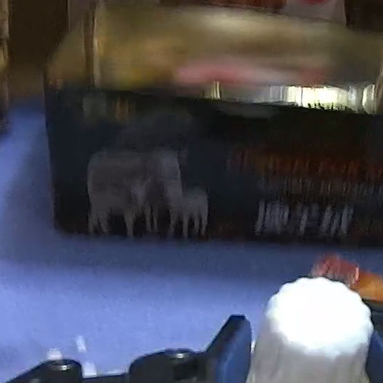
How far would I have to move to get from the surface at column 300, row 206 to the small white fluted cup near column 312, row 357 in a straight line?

5.4 in

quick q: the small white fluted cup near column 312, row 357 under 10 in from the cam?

yes

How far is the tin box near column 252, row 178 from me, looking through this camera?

9.8 in

